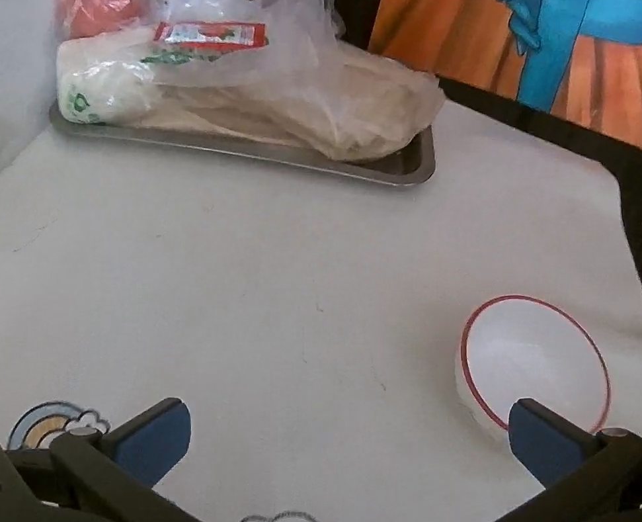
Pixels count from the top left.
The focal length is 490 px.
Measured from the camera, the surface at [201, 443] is twenty-one centimetres away.
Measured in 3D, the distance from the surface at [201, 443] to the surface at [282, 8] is thirty-one centimetres.
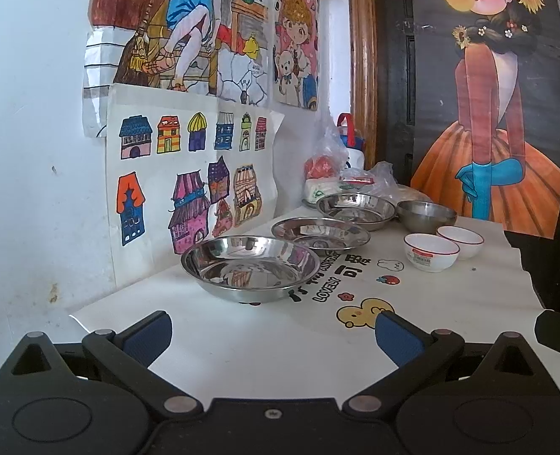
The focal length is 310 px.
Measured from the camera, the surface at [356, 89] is eighty-two centimetres away.
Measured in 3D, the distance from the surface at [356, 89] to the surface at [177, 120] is sixty-two centimetres.
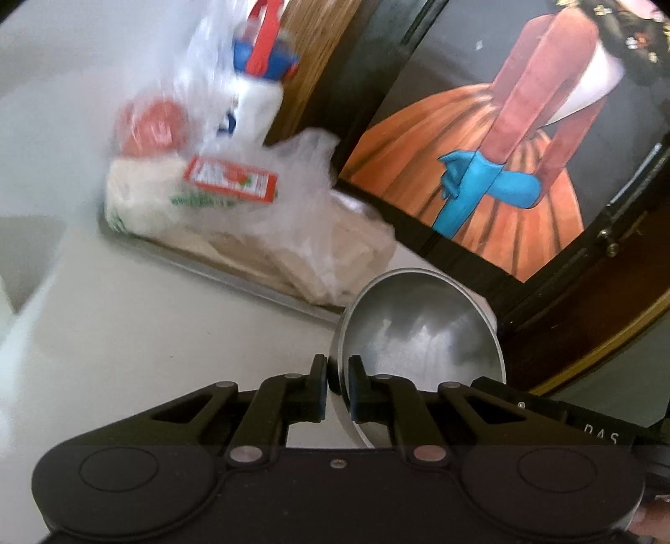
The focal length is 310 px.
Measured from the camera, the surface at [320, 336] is twenty-eight centimetres away.
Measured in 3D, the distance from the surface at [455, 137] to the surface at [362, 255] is forty-three centimetres.
